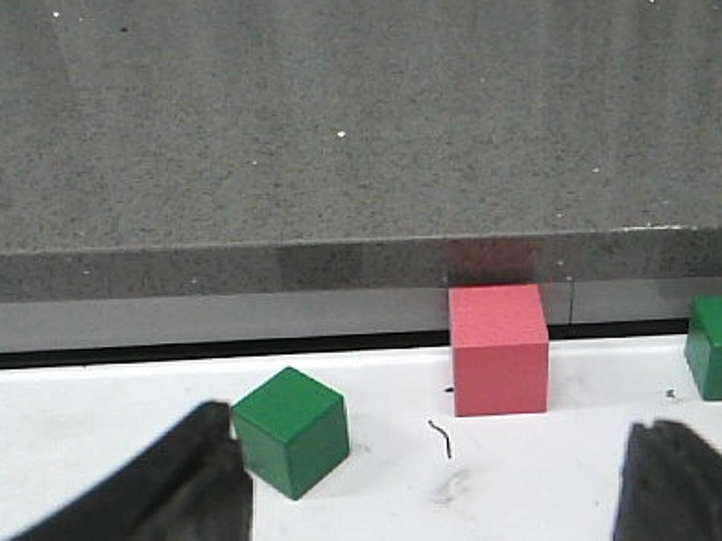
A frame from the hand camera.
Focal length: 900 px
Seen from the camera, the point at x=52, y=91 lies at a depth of 80.9 cm.
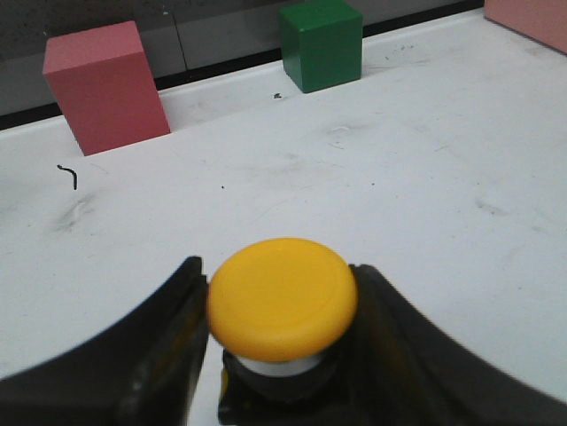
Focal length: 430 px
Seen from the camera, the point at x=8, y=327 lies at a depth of 19.3 cm.
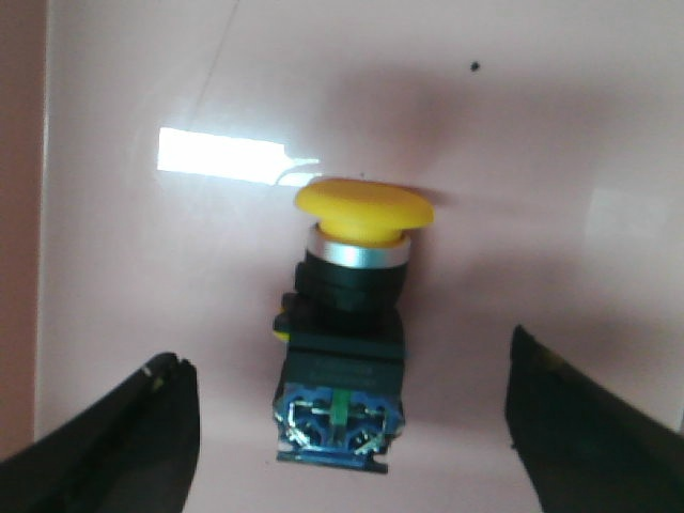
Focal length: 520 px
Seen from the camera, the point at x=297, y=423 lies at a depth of 14.4 cm.
